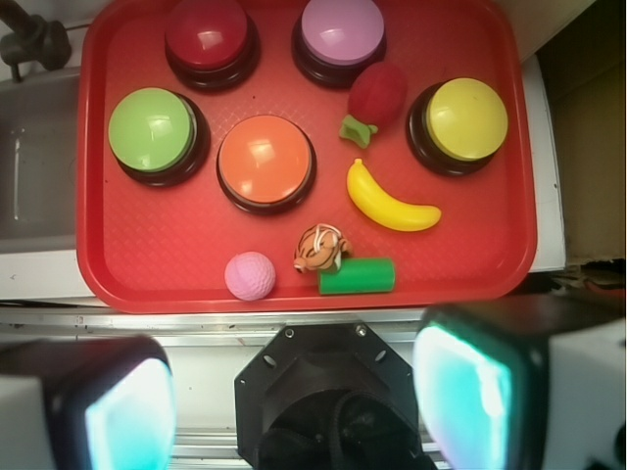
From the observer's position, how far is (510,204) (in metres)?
0.292

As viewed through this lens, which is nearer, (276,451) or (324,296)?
(276,451)

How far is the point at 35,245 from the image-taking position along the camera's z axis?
0.942 feet

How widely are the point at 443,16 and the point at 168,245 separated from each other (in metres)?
0.344

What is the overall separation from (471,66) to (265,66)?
197 millimetres

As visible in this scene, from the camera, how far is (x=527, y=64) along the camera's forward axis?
0.994 ft

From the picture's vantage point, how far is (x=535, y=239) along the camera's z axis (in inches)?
11.00

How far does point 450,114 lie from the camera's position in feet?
0.852

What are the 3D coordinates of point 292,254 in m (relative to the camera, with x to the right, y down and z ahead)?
(-0.005, 0.013, 0.294)

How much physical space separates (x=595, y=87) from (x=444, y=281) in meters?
0.218

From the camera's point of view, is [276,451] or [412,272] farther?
[412,272]

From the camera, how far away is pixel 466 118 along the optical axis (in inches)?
10.18

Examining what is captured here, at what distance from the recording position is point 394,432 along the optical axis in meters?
0.194

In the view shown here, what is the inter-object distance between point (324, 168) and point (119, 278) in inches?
8.36

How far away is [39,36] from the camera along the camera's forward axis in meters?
0.271

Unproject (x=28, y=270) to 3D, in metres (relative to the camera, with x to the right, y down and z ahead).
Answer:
(-0.253, 0.029, 0.286)

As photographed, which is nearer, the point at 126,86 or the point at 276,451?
the point at 276,451

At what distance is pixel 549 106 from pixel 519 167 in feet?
0.284

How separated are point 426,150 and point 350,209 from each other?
8.3 centimetres

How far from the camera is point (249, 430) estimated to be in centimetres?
27.7

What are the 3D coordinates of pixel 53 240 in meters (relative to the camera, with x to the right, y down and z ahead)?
(-0.228, 0.001, 0.288)
